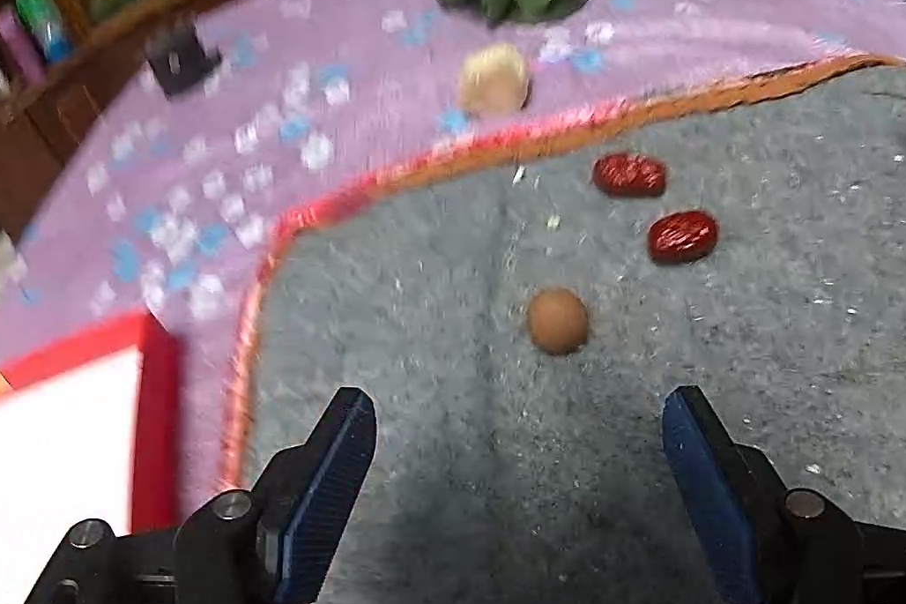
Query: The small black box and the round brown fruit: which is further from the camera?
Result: the small black box
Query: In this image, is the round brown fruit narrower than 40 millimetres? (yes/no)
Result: yes
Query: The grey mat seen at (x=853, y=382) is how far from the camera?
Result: about 154 millimetres
